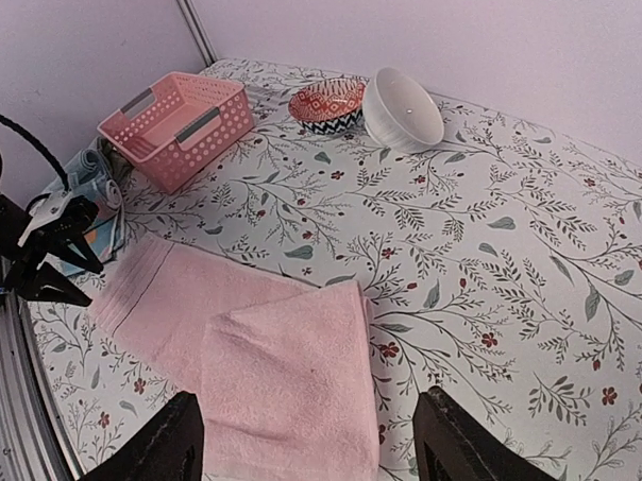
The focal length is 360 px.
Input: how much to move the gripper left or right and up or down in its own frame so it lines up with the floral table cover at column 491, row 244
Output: Move the gripper 19.2 cm right and 7.6 cm down.
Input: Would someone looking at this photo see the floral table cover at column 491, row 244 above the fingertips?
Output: Yes.
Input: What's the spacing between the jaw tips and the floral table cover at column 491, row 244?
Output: About 31.1 cm.
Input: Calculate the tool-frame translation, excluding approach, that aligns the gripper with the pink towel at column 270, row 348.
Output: The sideways and vertical offset from the gripper's axis to the pink towel at column 270, row 348 is 3.0 cm left and 14.2 cm down.
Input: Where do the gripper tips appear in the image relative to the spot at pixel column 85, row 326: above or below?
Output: In the image, the gripper tips are below the spot at pixel column 85, row 326.
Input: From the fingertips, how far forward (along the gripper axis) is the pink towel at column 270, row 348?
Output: About 16.7 cm, forward only.
